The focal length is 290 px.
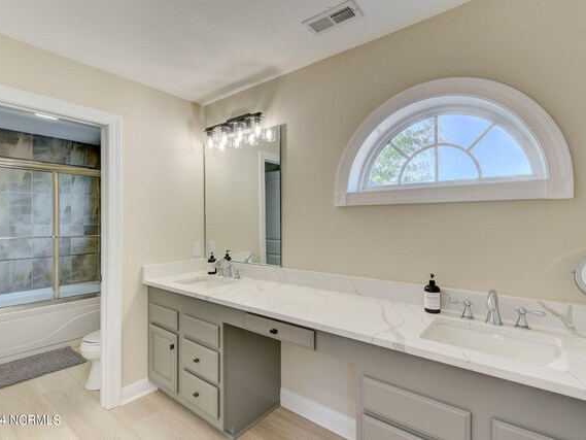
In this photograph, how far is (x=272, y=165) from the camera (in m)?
2.27

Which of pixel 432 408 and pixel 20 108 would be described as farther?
pixel 20 108

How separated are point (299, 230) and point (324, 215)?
238mm

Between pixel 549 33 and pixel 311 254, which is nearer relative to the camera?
pixel 549 33

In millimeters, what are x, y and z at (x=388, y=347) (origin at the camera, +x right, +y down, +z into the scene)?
(375, 499, 1144)

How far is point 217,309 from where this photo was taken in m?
1.84

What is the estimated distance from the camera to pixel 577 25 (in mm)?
1222

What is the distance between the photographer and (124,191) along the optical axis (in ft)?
7.40

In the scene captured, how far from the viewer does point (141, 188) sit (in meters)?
2.36

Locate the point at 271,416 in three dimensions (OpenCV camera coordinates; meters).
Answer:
(-0.15, 1.37, 2.05)

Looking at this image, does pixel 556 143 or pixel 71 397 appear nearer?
pixel 556 143

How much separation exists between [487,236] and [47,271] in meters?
4.44

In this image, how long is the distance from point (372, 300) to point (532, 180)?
98cm

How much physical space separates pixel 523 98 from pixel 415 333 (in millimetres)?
1164

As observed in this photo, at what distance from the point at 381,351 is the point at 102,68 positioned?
256cm

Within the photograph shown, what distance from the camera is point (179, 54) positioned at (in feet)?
6.43

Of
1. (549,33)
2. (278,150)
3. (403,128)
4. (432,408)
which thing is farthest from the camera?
(278,150)

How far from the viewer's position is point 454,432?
1.03 m

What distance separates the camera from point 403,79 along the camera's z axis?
5.50ft

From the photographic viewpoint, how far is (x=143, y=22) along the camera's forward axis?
1642 mm

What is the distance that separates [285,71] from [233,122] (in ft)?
1.88

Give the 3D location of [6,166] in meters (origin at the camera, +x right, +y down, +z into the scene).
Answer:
(-3.05, -0.57, 3.19)

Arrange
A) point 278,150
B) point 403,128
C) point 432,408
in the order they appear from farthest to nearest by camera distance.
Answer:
point 278,150
point 403,128
point 432,408
